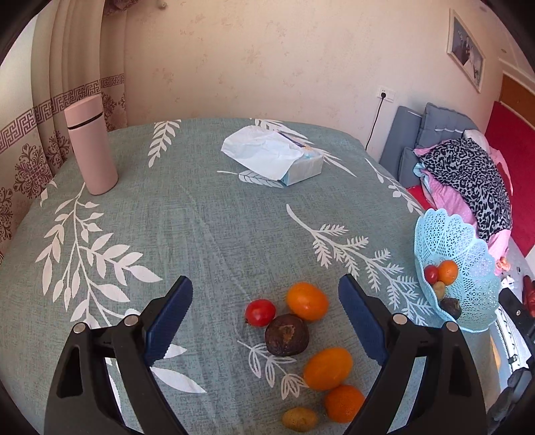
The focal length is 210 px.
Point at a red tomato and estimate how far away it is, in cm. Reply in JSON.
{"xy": [259, 312], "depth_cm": 16.7}
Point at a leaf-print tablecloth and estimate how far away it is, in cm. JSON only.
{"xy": [200, 233], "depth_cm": 24.4}
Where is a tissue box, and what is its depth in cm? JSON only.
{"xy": [274, 157], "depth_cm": 30.3}
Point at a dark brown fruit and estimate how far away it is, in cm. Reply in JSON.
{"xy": [286, 334], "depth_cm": 15.6}
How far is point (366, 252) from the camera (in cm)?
25.9
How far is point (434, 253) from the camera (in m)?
0.260
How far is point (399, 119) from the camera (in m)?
1.138
